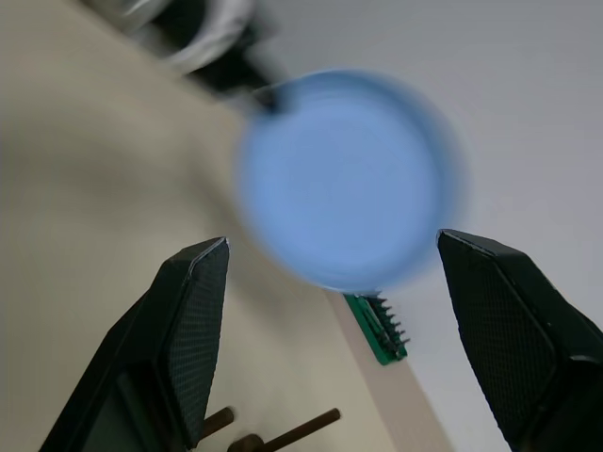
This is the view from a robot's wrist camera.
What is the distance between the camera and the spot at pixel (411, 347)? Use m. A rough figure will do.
0.65 m.
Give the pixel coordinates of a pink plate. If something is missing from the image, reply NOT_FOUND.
NOT_FOUND
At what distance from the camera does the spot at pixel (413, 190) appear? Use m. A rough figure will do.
0.30 m.
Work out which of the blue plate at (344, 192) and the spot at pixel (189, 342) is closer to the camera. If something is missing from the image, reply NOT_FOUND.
The spot at pixel (189, 342).
